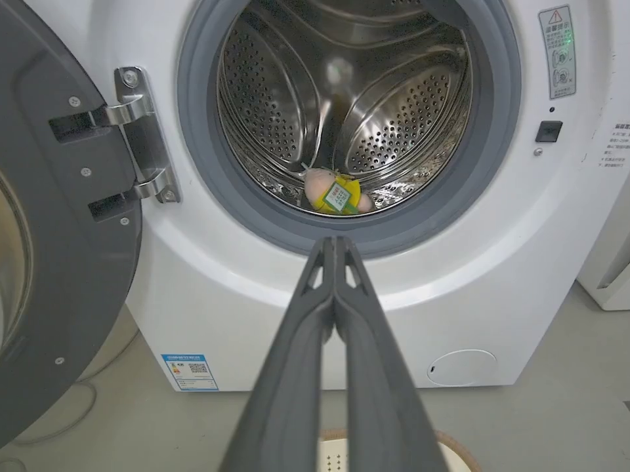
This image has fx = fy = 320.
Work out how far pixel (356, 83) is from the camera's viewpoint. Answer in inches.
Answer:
Approximately 26.1 inches
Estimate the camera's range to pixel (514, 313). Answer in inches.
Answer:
Approximately 17.4 inches
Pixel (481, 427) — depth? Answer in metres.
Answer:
Approximately 0.528 metres
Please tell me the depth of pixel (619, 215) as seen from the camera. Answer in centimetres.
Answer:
Approximately 62.6 centimetres
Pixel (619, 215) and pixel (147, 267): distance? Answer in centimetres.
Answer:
Approximately 88.7 centimetres
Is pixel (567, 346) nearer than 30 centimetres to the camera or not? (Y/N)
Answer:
N
